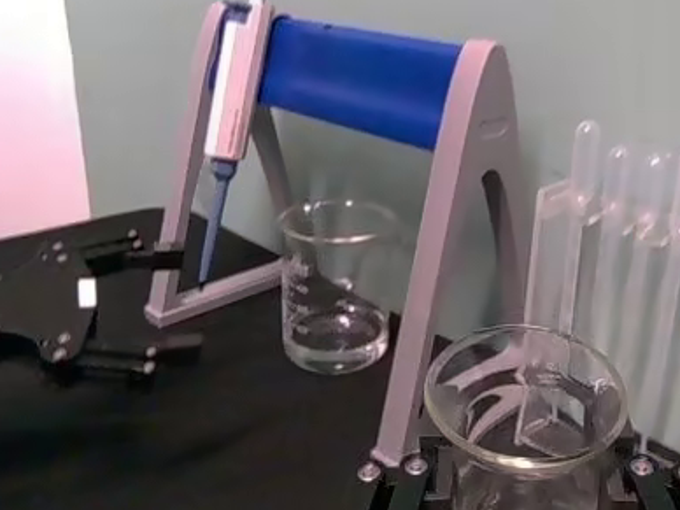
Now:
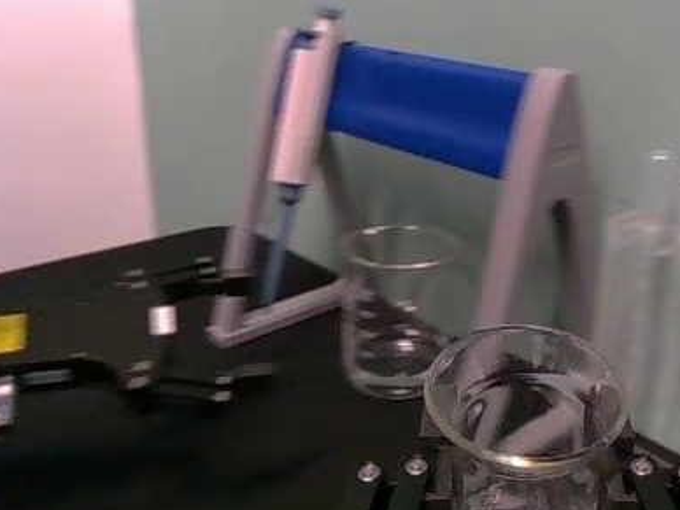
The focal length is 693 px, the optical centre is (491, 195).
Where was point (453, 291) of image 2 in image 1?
[390, 265]
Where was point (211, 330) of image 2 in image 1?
[147, 309]
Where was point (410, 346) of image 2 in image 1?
[350, 321]
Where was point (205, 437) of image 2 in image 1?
[138, 414]
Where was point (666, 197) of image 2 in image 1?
[594, 167]
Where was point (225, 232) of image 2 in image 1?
[161, 213]
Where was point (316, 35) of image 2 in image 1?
[248, 8]
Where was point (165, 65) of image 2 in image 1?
[97, 42]
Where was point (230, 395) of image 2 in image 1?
[156, 366]
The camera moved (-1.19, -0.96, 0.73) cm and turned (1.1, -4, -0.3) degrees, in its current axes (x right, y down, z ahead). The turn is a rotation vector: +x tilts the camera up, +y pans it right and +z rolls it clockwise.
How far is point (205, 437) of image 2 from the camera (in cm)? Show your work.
In image 1: (138, 414)
Lens distortion: small
Corrected for the turn = (138, 414) rotated by (-1.1, 4, 0.3) degrees = (194, 420)
Disparity in y = 420 - 437 = -17 px
Pixels from centre = 420 - 195 = 225 px
Depth = (focal length * move down - pixels from centre * move ahead) / disparity = (693 * (-0.96) - 225 * 0.73) / (-17) = (-665.28 - 164.25) / (-17) = -829.53 / (-17) = 48.8 cm
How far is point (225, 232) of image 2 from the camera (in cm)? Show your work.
In image 1: (161, 213)
Lens distortion: small
Corrected for the turn = (161, 213) rotated by (-1.1, 4, 0.3) degrees = (218, 224)
Disparity in y = 224 - 232 = -8 px, too small to triangulate
Depth by eye ~ 85.2 cm
